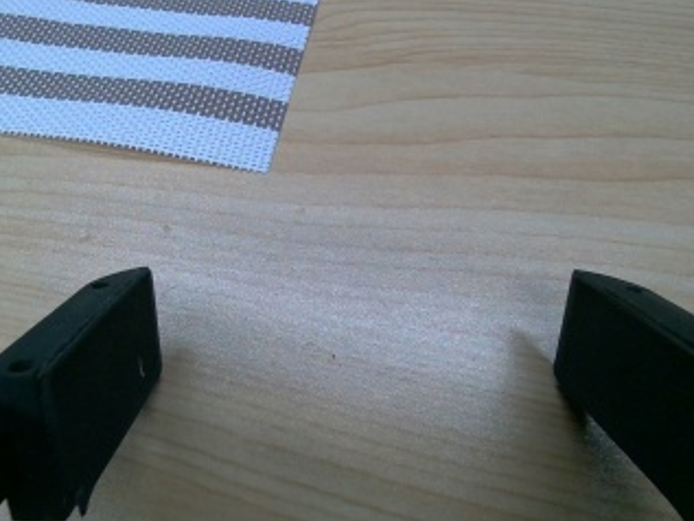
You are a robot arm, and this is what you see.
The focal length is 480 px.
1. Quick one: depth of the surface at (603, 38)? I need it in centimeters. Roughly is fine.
About 16cm from the camera.
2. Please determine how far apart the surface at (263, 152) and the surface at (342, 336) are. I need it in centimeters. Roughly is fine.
My estimate is 6cm.
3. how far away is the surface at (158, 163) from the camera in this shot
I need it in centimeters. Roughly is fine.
12cm from the camera.
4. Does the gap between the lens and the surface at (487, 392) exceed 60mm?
Yes
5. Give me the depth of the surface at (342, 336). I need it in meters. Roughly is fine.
I'd estimate 0.11m.
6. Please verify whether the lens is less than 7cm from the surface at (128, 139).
No
